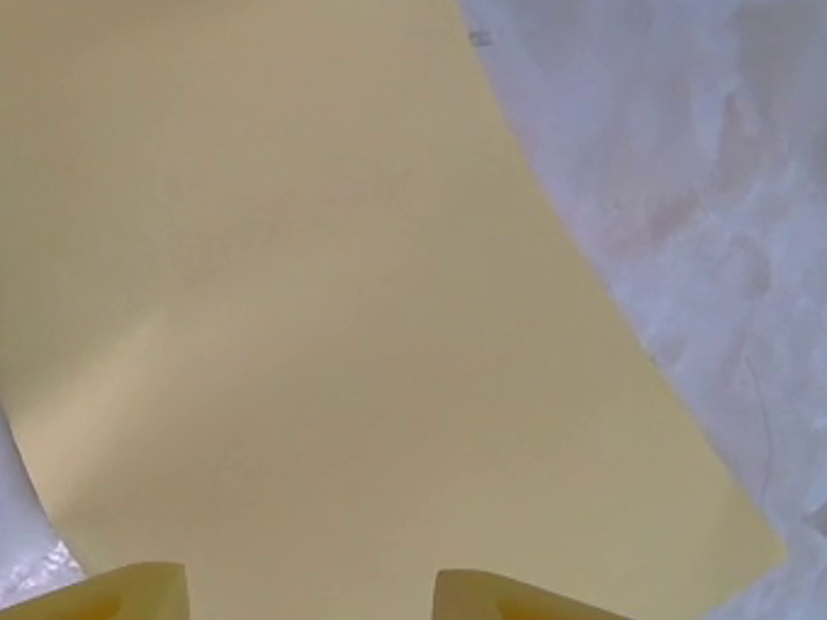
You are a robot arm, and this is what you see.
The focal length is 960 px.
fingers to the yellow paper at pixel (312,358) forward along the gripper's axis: 0.067 m
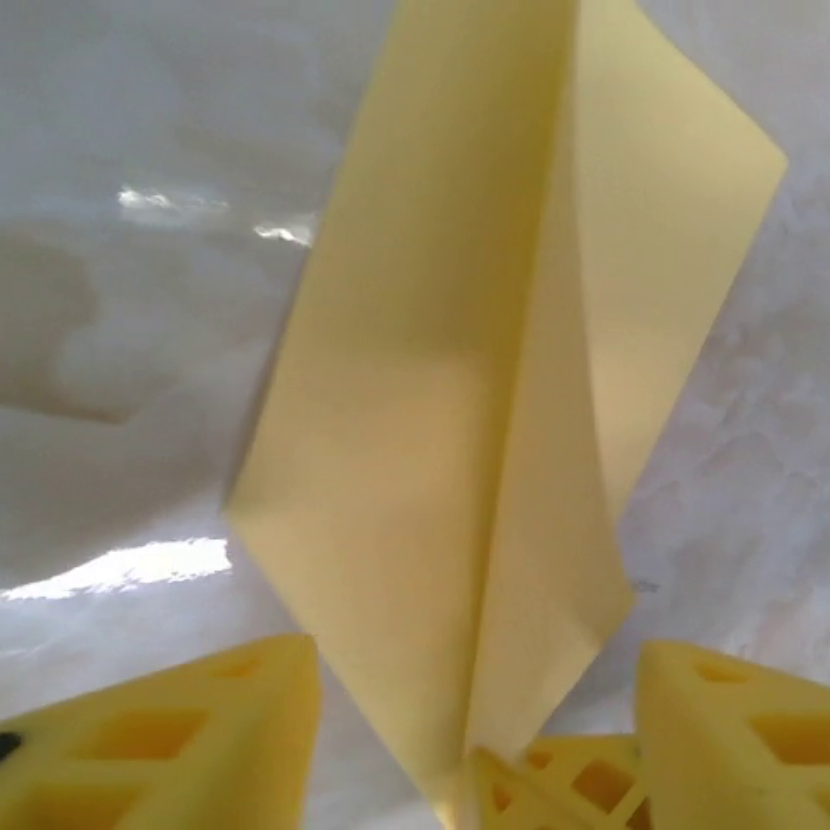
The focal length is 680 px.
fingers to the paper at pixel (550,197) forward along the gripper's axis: 0.065 m
